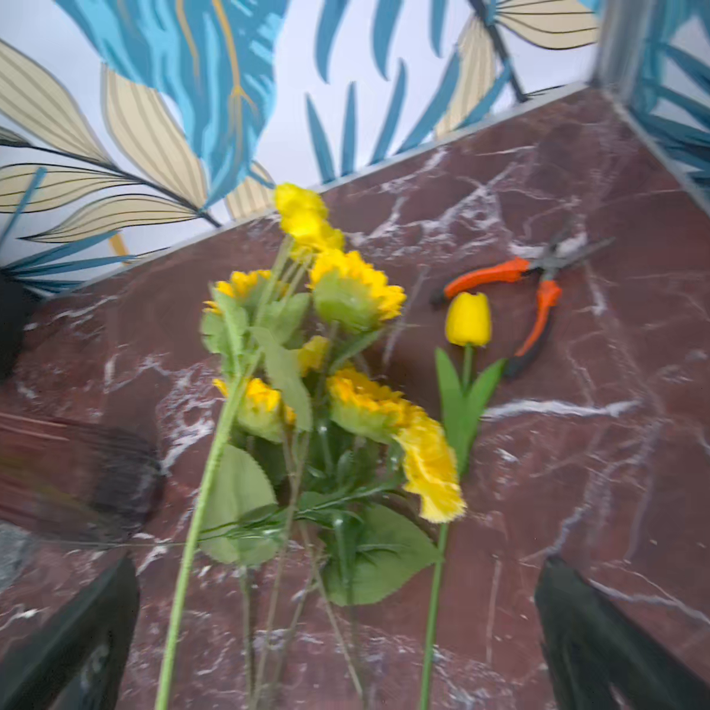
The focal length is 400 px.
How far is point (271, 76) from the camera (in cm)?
45.3
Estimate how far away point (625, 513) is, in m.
0.28
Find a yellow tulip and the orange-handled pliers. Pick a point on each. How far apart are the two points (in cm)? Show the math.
Yellow tulip: at (467, 320), depth ≈ 34.5 cm
Orange-handled pliers: at (549, 295), depth ≈ 34.3 cm
Gap across the image ≈ 7.3 cm
Depth gap = 34.5 - 34.3 = 0.2 cm
Total distance = √(gap across the image² + depth gap²) = √(7.3² + 0.2²) = 7.3 cm
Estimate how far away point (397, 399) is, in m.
0.32
